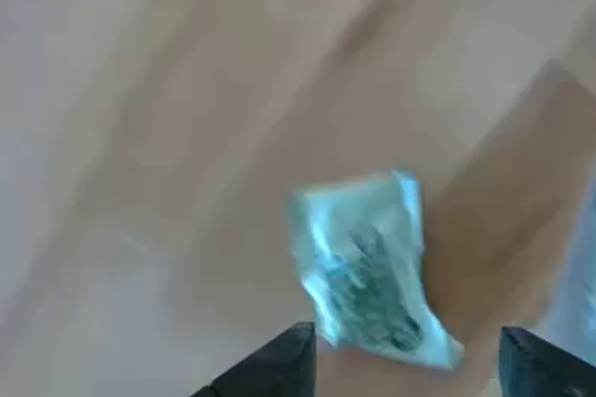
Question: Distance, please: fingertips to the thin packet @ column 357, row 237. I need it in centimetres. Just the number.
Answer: 3.4

